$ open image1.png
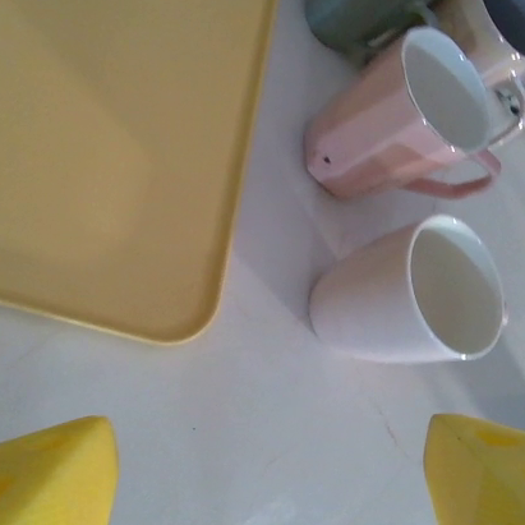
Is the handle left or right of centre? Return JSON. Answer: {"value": "right"}
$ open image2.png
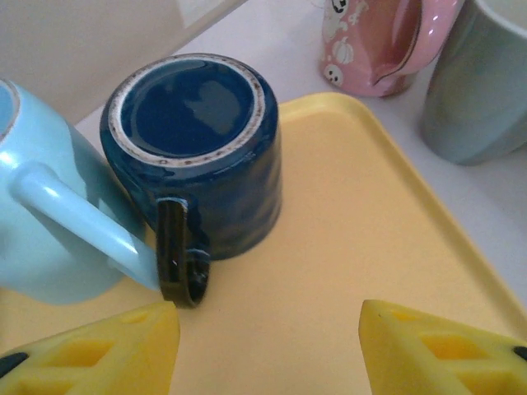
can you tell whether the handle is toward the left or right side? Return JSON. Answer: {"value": "left"}
